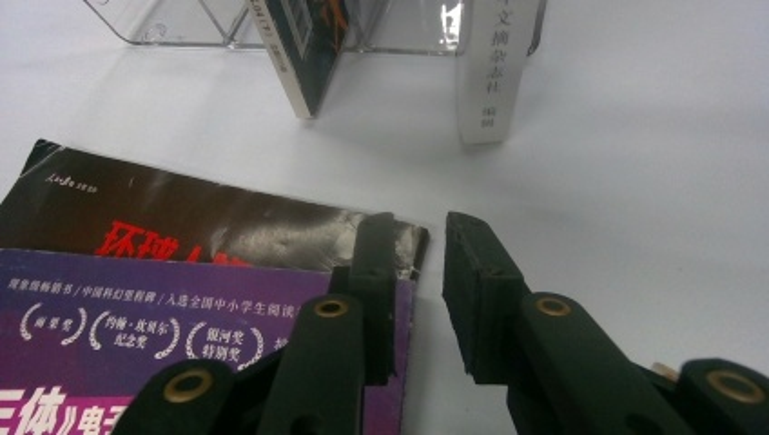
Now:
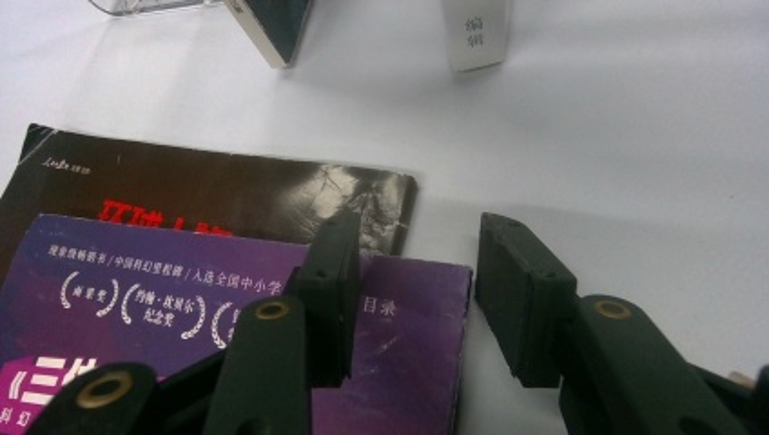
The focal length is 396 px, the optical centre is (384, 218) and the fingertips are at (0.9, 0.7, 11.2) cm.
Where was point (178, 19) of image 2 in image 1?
[200, 57]
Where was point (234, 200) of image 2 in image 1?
[255, 234]
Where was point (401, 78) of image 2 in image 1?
[416, 142]
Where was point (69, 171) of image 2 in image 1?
[74, 188]
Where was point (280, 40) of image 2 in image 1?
[309, 94]
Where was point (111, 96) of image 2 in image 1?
[124, 121]
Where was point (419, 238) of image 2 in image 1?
[428, 284]
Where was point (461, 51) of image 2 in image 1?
[473, 129]
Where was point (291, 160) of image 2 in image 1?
[313, 203]
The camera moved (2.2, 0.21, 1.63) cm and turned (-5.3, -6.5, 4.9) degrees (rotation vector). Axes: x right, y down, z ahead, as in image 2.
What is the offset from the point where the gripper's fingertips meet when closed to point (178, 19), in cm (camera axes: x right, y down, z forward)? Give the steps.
Same point in image 1: (200, 57)
Lens distortion: small
Without the rotation = (200, 57) rotated by (5.3, 6.5, -4.9) degrees = (232, 36)
Shift in x = 232 - 178 = 54 px
Pixels from centre = 232 - 384 = -152 px
Depth = (focal length * move right - pixels from centre * move ahead) / shift = (396 * 2.2 - (-152) * 1.63) / 54 = (871.2 - (-247.76)) / 54 = 1118.96 / 54 = 20.7 cm
Right of the camera ~ -10.9 cm
Down from the camera ~ -10.5 cm
Offset = (right, down, depth) - fingertips = (-10.9, -10.5, 20.7) - (0.9, 0.7, 11.2) = (-11.8, -11.2, 9.5) cm
Between the fingers? no
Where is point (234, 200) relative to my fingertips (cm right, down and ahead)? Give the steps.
Same point in image 1: (255, 234)
Lens distortion: small
Without the rotation = (255, 234) rotated by (5.3, 6.5, -4.9) degrees = (303, 206)
Shift in x = 303 - 234 = 69 px
Pixels from centre = 303 - 384 = -81 px
Depth = (focal length * move right - pixels from centre * move ahead) / shift = (396 * 2.2 - (-81) * 1.63) / 69 = (871.2 - (-132.03)) / 69 = 1003.23 / 69 = 14.5 cm
Right of the camera = (x - centre x) * depth / focal length = (234 - 384) * 14.5 / 396 = -5.5 cm
Down from the camera = (y - centre y) * depth / focal length = (200 - 218) * 14.5 / 396 = -0.7 cm
Offset = (right, down, depth) - fingertips = (-5.5, -0.7, 14.5) - (0.9, 0.7, 11.2) = (-6.4, -1.4, 3.3) cm
Between the fingers? no
